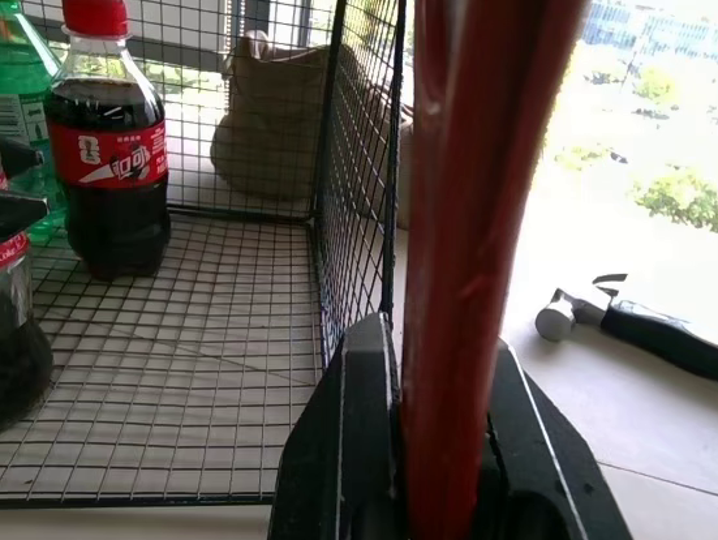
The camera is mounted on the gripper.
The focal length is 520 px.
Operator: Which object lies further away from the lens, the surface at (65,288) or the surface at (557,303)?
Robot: The surface at (557,303)
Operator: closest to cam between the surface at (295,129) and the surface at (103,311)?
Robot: The surface at (103,311)
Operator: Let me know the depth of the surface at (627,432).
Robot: Approximately 11.6 inches
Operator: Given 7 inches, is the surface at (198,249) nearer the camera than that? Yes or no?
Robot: No
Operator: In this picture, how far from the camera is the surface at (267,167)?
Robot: Approximately 17.0 inches
